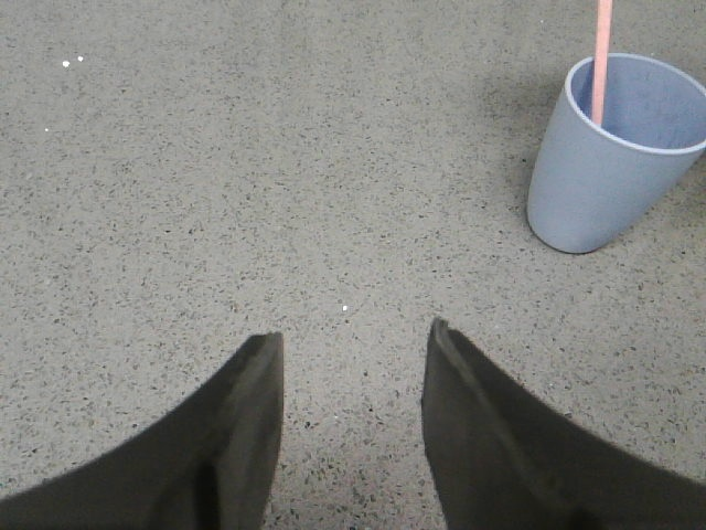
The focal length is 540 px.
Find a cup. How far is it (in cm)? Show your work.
Pixel: (599, 176)
Endpoints: (587, 251), (653, 60)
Apparent size = sqrt((653 - 587)**2 + (251 - 60)**2) = 202 px
Real size ~ 11.3 cm
Distance = focal length * real size / apparent size = 540 * 11.3 / 202 = 30.2 cm
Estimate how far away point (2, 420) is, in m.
0.268
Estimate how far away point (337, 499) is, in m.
0.257
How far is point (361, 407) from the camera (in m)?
0.282
